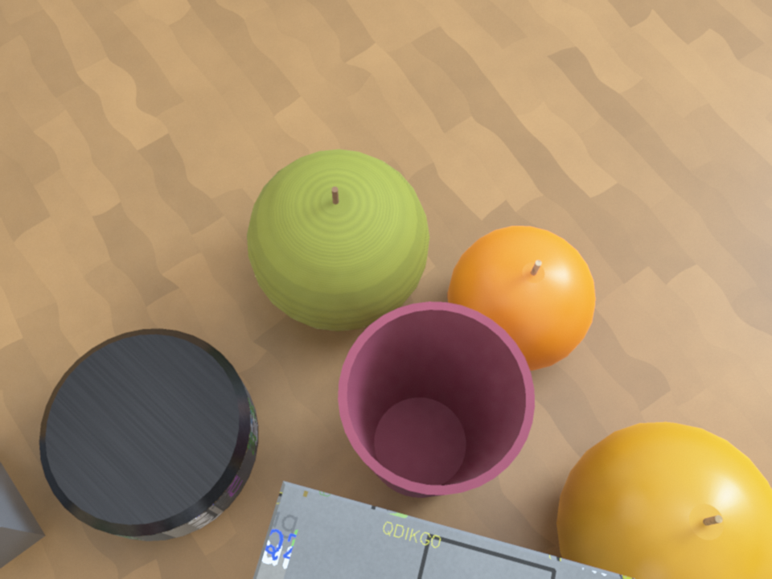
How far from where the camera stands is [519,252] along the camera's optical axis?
0.325 metres

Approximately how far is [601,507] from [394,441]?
99 millimetres

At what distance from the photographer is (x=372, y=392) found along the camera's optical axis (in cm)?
31.6

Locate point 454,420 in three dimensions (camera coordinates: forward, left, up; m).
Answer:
(0.353, -0.031, -0.058)

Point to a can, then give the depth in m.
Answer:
(149,435), 0.317 m

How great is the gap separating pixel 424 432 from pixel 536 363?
0.060 meters

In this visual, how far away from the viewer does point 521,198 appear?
0.399 m

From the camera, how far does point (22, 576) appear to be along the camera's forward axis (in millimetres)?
329

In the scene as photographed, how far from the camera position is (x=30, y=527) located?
323 mm

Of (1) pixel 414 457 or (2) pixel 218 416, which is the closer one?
(2) pixel 218 416

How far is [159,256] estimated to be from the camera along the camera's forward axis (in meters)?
0.383

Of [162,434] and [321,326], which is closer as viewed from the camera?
[162,434]

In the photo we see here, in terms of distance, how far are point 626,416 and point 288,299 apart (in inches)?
6.41

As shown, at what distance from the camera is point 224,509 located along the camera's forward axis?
1.096ft

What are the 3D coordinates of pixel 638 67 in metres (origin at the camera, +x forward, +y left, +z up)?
(0.430, -0.138, 0.120)

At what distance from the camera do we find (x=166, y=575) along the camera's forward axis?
0.331 m

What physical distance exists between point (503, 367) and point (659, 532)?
0.251ft

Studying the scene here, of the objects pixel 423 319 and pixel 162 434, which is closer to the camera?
pixel 423 319
